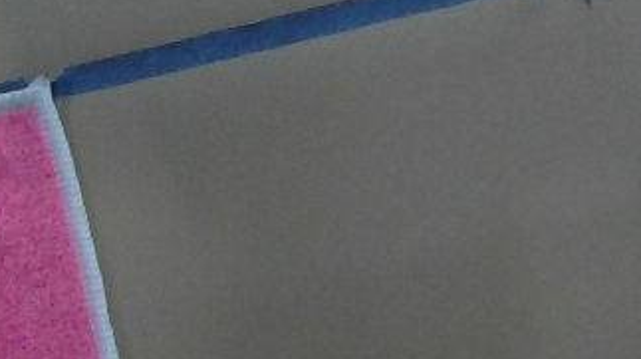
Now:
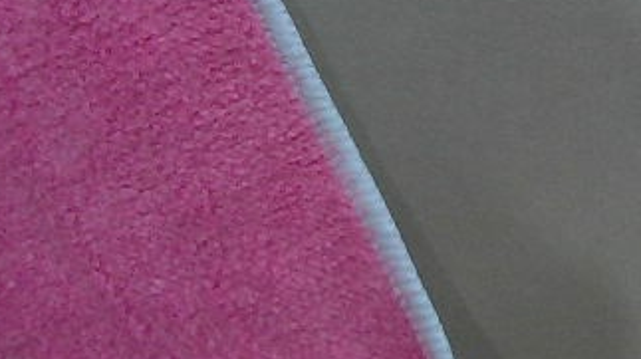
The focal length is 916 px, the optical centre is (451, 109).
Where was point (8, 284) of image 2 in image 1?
out of view
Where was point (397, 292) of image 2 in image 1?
out of view
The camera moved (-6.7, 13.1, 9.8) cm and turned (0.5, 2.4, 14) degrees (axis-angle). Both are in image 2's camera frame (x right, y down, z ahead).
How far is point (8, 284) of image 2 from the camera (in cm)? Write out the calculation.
Same point in image 1: out of view, so can't triangulate
Depth ≈ 20.7 cm
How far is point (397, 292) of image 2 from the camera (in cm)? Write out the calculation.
Same point in image 1: out of view, so can't triangulate
Depth ≈ 20.5 cm
